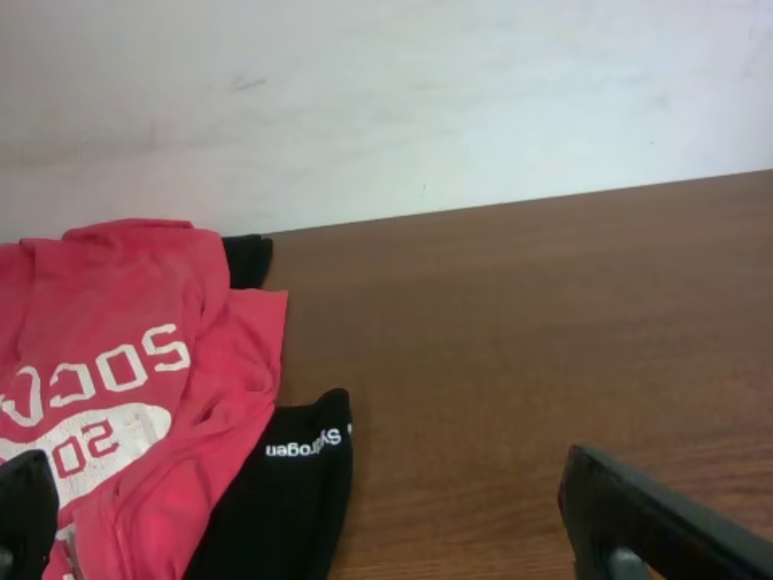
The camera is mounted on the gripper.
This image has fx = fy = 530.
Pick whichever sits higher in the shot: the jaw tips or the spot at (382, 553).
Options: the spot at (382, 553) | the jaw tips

the jaw tips

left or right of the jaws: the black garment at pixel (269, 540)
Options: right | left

left

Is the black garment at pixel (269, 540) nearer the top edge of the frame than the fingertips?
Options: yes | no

no

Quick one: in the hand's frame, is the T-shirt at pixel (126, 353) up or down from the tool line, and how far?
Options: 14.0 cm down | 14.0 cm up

14.0 cm down

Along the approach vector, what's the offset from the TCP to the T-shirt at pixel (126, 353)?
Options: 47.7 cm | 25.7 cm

25.7 cm

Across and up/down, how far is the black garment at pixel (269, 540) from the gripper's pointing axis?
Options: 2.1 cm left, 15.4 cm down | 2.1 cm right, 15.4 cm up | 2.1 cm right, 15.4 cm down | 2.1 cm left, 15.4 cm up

2.1 cm left, 15.4 cm down

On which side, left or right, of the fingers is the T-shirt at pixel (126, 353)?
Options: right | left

left

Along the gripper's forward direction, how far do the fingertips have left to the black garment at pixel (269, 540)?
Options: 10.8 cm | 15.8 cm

10.8 cm

